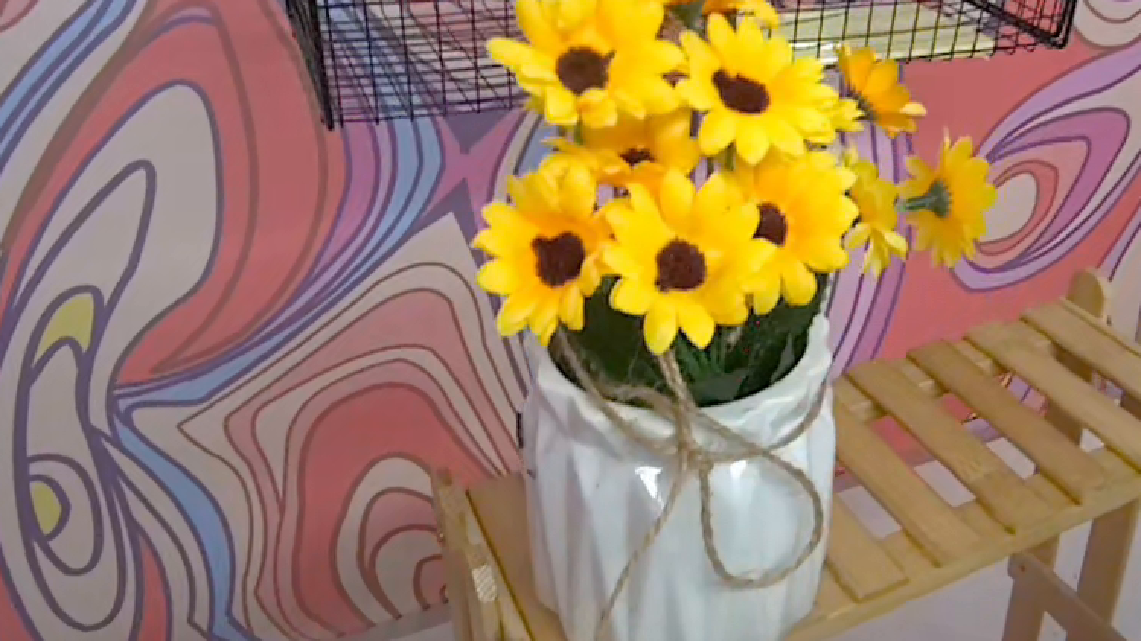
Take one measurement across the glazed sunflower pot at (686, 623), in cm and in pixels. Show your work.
Actual span ≈ 8.1 cm
Edges: (529, 513), (832, 492)
Span in pixels = √((832 - 529)² + (513 - 492)²) = 304 px
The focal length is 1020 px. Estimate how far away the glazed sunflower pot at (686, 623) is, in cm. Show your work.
Distance from the camera = focal length · actual span / span in pixels = 1020 · 8.1 / 304 = 27.2 cm
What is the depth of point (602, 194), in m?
0.221
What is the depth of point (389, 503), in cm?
67.1
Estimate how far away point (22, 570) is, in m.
0.577
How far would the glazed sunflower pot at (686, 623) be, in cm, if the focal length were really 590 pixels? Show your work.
Distance from the camera = focal length · actual span / span in pixels = 590 · 8.1 / 304 = 15.7 cm
